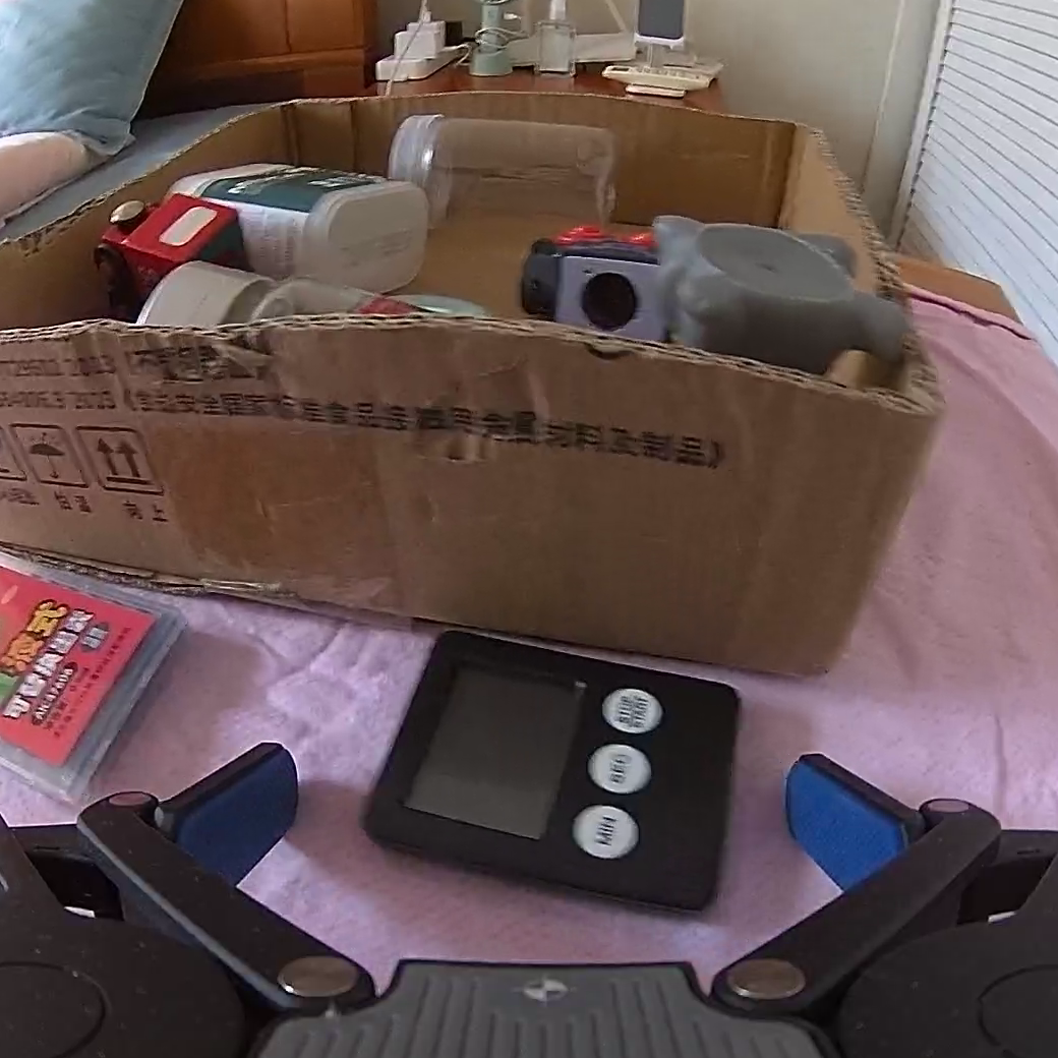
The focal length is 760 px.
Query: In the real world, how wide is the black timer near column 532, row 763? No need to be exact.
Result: 7 cm
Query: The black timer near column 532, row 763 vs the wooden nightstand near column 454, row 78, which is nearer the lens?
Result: the black timer
